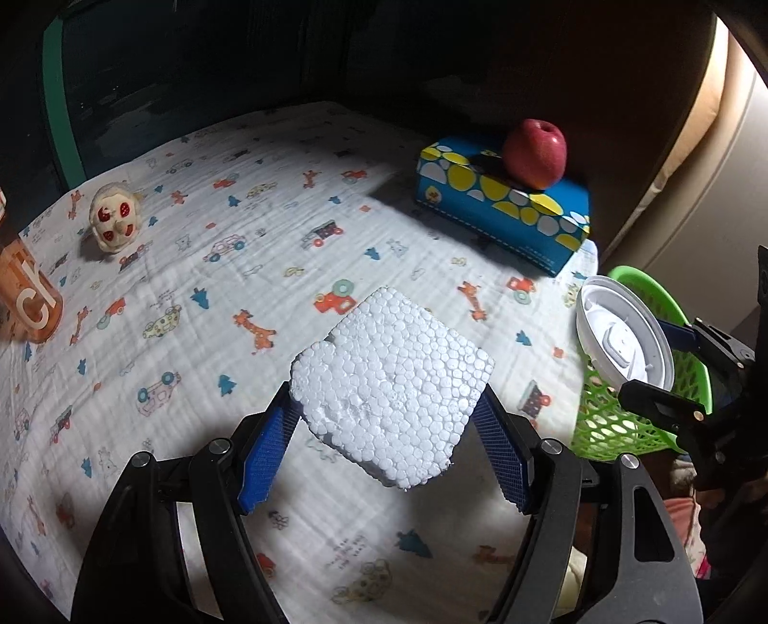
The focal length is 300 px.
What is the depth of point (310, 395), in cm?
9.3
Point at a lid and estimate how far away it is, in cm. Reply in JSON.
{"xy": [624, 336], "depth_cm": 14.7}
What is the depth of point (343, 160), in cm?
43.9
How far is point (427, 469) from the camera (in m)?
0.086
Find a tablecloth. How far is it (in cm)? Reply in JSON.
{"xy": [240, 269], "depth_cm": 28.0}
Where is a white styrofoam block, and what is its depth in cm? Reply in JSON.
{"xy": [391, 391], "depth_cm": 9.7}
